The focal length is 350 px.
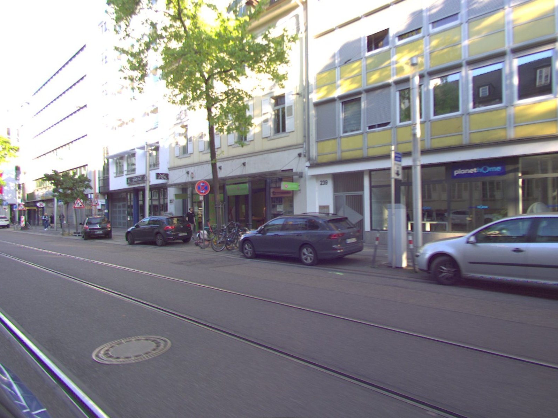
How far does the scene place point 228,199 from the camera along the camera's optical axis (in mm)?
22557

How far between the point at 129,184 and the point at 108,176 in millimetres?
8789

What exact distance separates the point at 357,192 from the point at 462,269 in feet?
27.0

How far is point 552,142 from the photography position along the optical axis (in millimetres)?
10006

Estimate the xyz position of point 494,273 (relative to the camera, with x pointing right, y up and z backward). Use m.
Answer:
(4.08, -1.19, -6.48)

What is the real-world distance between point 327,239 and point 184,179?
54.4 feet

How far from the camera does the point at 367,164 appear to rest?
1416cm

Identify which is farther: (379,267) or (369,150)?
(369,150)

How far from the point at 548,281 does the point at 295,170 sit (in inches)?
486

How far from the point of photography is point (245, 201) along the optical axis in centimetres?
2244

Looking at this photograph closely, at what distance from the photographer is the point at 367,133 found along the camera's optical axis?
1447 centimetres

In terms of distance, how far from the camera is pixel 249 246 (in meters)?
11.9

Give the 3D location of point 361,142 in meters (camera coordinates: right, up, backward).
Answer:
(3.50, 2.75, -14.69)

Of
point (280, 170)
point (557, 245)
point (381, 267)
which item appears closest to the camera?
point (557, 245)

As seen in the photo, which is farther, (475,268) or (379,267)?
(379,267)

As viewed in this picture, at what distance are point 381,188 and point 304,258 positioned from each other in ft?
22.0

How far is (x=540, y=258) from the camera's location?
5880 millimetres

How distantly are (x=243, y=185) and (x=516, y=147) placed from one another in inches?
530

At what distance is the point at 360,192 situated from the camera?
1772 cm

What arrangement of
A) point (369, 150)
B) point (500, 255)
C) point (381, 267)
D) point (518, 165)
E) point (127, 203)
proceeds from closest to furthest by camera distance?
point (500, 255) → point (381, 267) → point (518, 165) → point (369, 150) → point (127, 203)

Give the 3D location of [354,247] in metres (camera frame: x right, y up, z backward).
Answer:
(2.14, -1.06, -9.82)

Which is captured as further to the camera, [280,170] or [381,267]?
[280,170]

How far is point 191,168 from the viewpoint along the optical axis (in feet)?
76.9
